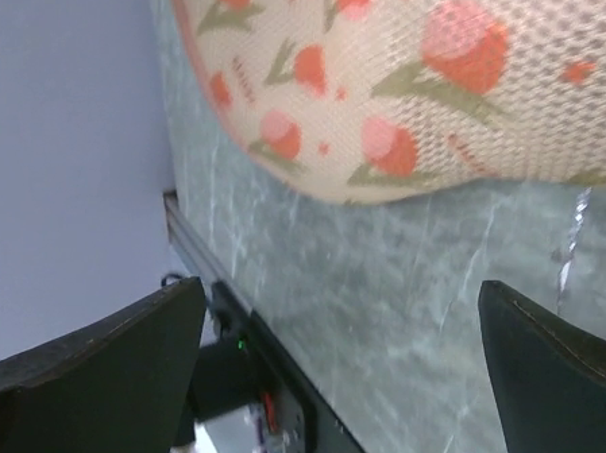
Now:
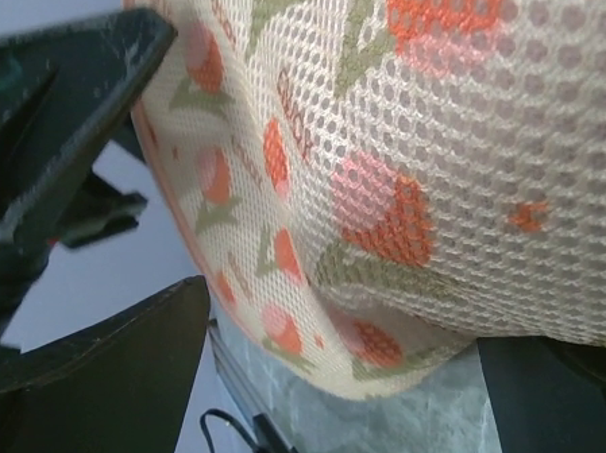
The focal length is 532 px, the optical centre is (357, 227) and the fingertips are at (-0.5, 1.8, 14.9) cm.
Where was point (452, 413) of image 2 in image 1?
[439, 265]
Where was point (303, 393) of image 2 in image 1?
[274, 255]
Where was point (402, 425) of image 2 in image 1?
[384, 280]
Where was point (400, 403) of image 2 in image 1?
[386, 260]
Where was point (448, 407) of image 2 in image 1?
[436, 261]
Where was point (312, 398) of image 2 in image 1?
[285, 260]
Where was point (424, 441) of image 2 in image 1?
[404, 292]
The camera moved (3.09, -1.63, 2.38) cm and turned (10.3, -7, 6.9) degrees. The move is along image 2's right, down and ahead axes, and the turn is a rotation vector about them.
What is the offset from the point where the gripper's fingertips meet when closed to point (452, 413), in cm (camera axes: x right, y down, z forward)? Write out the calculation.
In image 1: (439, 265)
Lens distortion: small
Without the rotation = (439, 265) rotated by (-10.3, 7, -6.9) degrees = (521, 351)
Parallax in x = 521 - 452 = 69 px
Pixels from centre = 521 - 357 = 164 px
Depth = (focal length * move right - pixels from centre * move ahead) / parallax = (532 * 3.09 - 164 * 2.38) / 69 = (1643.88 - 390.32) / 69 = 1253.56 / 69 = 18.2 cm
Right of the camera = (x - centre x) * depth / focal length = (452 - 357) * 18.2 / 532 = 3.2 cm
Down from the camera = (y - centre y) * depth / focal length = (413 - 227) * 18.2 / 532 = 6.4 cm
From the fingertips = (right, down, depth) - fingertips = (3.2, 6.4, 18.2) - (-0.5, 1.8, 14.9) = (3.7, 4.6, 3.3) cm
Between the fingers? no
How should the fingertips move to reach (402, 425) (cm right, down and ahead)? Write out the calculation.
In image 1: (384, 280)
Lens distortion: small
Without the rotation = (384, 280) rotated by (-10.3, 7, -6.9) degrees = (465, 373)
Parallax in x = 465 - 402 = 63 px
Pixels from centre = 465 - 357 = 108 px
Depth = (focal length * move right - pixels from centre * move ahead) / parallax = (532 * 3.09 - 108 * 2.38) / 63 = (1643.88 - 257.04) / 63 = 1386.84 / 63 = 22.0 cm
Right of the camera = (x - centre x) * depth / focal length = (402 - 357) * 22.0 / 532 = 1.9 cm
Down from the camera = (y - centre y) * depth / focal length = (425 - 227) * 22.0 / 532 = 8.2 cm
From the fingertips = (right, down, depth) - fingertips = (1.9, 8.2, 22.0) - (-0.5, 1.8, 14.9) = (2.4, 6.4, 7.1) cm
Between the fingers? no
